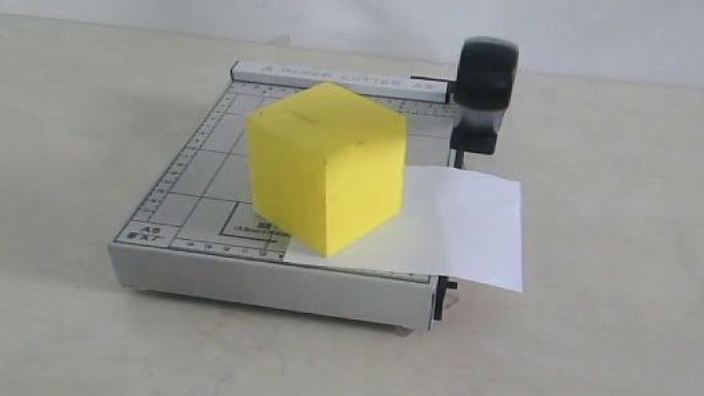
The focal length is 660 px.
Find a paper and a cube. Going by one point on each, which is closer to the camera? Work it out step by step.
Paper: at (457, 224), depth ≈ 38.0 cm
Cube: at (326, 148), depth ≈ 32.3 cm
Compare the depths: 32.3 < 38.0
Answer: cube
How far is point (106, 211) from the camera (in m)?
0.441
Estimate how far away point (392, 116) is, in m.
0.350
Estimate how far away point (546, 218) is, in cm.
45.1
